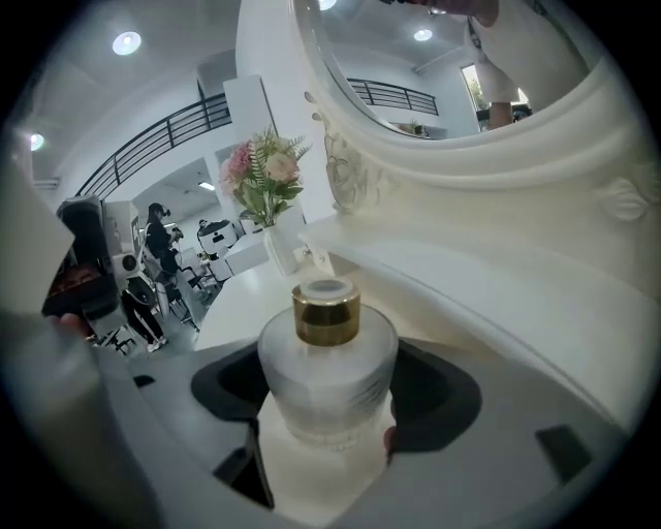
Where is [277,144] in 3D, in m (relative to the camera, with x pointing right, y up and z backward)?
(-0.087, 0.194, -0.211)

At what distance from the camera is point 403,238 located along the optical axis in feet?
0.530

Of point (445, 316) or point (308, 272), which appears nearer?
point (445, 316)

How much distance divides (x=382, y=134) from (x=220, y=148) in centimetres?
337.1

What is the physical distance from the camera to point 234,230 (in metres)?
2.191

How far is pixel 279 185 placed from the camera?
0.242 meters

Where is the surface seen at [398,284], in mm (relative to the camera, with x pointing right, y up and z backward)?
(49, -16, -108)

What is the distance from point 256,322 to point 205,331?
133 mm

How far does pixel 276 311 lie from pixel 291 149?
279 mm

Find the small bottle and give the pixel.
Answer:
[327,362]

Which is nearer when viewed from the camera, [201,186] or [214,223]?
[214,223]

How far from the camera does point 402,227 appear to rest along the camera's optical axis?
0.195 metres

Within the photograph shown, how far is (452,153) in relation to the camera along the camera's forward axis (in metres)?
0.104

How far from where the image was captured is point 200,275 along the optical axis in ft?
7.883

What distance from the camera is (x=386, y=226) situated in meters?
0.219

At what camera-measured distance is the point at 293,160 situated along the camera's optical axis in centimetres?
22.7

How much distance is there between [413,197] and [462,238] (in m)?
0.086

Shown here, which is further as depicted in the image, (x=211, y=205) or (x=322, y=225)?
(x=211, y=205)
